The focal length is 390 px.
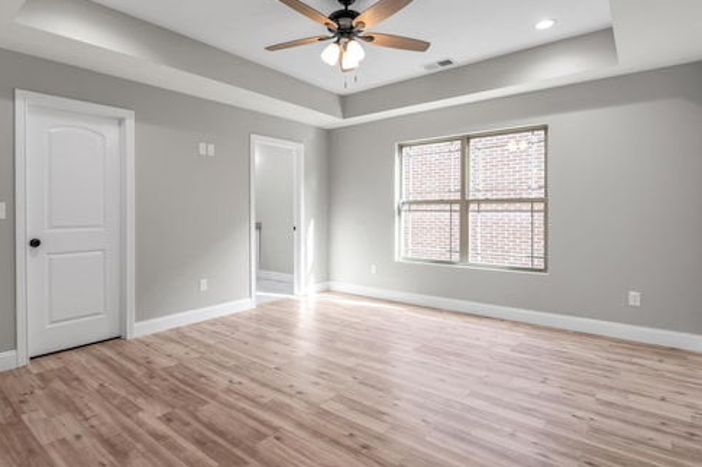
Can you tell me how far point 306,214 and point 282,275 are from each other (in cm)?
179

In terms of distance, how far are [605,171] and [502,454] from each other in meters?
3.00

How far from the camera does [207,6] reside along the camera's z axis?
292cm

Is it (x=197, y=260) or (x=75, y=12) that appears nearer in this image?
(x=75, y=12)

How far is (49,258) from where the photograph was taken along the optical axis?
3256 mm

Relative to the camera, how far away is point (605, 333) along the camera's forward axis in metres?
3.83

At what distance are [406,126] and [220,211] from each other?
2.62m

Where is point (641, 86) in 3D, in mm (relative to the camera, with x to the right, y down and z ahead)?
(2655, -1356, 3570)

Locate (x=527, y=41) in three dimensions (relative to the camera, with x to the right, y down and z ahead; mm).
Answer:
(1651, -1811, 3624)

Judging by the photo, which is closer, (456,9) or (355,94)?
(456,9)

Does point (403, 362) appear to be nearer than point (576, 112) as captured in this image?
Yes

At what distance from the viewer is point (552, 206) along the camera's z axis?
4.08m

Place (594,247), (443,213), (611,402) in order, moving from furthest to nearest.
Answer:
(443,213), (594,247), (611,402)

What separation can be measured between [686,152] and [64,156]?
5.39 m

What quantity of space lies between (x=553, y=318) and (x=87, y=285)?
15.0 feet

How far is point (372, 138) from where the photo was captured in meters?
5.47

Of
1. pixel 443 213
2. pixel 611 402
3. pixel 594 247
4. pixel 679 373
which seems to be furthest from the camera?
pixel 443 213

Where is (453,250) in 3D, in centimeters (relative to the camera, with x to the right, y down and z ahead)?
(128, 21, 489)

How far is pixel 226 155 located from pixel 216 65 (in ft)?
3.59

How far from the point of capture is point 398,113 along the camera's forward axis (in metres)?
5.05

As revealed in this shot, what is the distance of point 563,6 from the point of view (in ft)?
9.81

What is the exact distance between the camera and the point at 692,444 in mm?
2086

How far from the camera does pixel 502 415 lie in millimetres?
2360
